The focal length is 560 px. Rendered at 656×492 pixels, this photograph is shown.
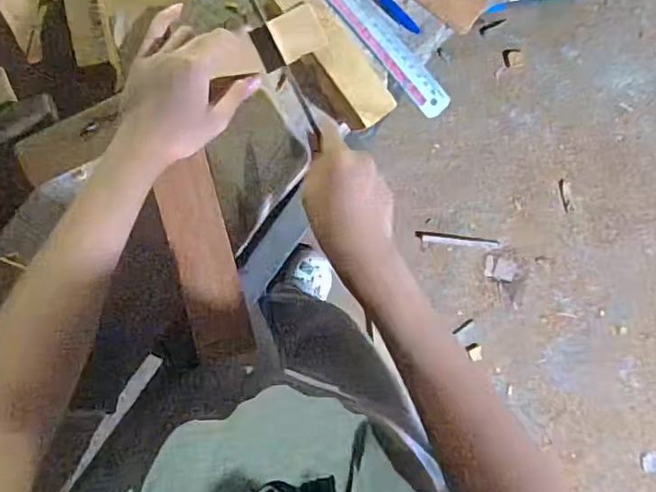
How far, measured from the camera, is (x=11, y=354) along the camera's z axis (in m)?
0.303

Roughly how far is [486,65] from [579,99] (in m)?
0.235

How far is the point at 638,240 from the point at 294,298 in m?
1.116

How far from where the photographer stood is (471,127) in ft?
4.236

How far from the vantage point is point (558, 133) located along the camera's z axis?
134.9cm

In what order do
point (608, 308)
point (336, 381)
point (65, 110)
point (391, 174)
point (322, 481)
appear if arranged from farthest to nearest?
point (608, 308), point (391, 174), point (336, 381), point (65, 110), point (322, 481)

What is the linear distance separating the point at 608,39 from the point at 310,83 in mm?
1132

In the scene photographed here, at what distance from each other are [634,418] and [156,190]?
1366mm

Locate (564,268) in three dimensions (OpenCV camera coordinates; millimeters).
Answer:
(523, 38, 1374)

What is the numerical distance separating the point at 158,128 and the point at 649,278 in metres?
1.361

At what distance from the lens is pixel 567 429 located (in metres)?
1.427

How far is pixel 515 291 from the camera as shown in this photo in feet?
4.478

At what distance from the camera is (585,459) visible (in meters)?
1.446

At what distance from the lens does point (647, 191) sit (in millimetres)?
1415

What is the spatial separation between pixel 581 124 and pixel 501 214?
29.2 cm

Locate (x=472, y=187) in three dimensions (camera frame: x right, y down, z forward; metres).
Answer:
(0.314, -0.141, 1.304)

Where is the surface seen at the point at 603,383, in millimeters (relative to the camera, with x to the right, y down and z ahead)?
(611, 296, 1425)

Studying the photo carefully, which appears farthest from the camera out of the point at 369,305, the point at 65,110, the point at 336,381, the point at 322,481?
the point at 336,381

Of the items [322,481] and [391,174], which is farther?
[391,174]

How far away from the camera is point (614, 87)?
4.492ft

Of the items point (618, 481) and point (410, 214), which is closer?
point (410, 214)

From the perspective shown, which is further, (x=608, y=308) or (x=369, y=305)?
(x=608, y=308)

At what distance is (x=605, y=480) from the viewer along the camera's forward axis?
4.750 feet
